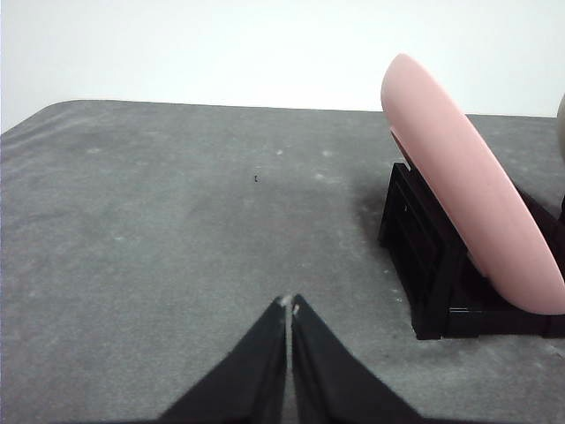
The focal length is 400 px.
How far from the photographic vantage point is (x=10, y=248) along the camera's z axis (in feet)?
1.100

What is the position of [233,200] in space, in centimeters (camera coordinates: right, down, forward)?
(-5.9, -1.2, 42.2)

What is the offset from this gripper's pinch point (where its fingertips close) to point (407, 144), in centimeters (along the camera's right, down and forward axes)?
(6.8, -6.9, 11.1)

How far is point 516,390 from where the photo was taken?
0.242m

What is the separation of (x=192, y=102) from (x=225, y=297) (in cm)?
50.3

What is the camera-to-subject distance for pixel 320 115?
684 millimetres

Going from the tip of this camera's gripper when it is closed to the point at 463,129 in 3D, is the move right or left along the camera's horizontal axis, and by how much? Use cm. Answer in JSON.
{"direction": "right", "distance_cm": 8.4}

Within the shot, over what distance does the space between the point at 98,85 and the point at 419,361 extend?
2.227 feet

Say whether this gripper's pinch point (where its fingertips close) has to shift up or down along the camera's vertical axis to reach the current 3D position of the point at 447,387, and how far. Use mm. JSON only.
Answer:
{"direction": "down", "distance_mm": 75}

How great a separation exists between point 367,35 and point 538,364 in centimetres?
56.1

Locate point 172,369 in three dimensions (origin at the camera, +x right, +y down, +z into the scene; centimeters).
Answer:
(-7.0, 9.5, 24.4)

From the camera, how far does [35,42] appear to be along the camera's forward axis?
0.659 m

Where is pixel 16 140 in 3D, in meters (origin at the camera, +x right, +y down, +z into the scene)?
(-0.363, -0.097, 0.535)

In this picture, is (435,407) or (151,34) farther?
(151,34)

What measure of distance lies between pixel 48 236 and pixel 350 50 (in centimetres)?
53.5

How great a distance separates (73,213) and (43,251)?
0.061 meters

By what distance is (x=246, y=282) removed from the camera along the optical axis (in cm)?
31.4

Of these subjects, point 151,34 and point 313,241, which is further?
point 151,34

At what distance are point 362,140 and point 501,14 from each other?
32.4 cm

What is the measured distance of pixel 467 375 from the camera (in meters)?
0.250

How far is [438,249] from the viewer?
24.6 cm

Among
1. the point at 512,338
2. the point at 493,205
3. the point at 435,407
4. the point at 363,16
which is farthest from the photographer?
the point at 363,16

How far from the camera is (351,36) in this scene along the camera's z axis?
663mm

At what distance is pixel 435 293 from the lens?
255 millimetres

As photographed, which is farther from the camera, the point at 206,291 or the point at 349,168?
the point at 349,168

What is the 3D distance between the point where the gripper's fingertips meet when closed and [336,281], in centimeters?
20.1

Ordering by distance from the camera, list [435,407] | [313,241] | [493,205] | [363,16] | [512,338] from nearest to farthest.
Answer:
[493,205]
[435,407]
[512,338]
[313,241]
[363,16]
